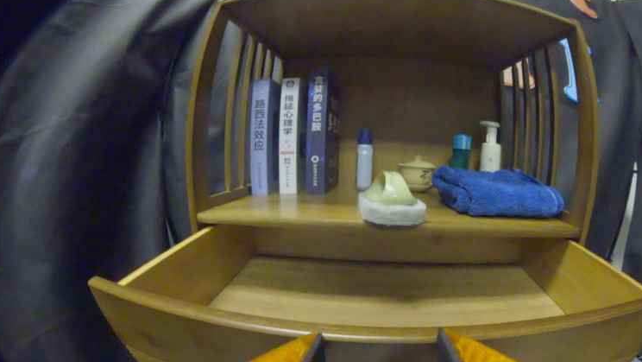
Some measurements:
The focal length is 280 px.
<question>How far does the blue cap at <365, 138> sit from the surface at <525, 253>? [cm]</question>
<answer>39.6 cm</answer>
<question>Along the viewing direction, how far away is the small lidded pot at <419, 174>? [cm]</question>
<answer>52.8 cm</answer>
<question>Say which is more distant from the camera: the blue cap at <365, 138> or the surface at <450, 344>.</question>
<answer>the blue cap at <365, 138></answer>
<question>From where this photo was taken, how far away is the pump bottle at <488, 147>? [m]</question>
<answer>0.522 m</answer>
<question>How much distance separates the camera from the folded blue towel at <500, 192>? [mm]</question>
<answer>321 mm</answer>
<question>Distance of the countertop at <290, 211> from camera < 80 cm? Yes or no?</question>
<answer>yes</answer>
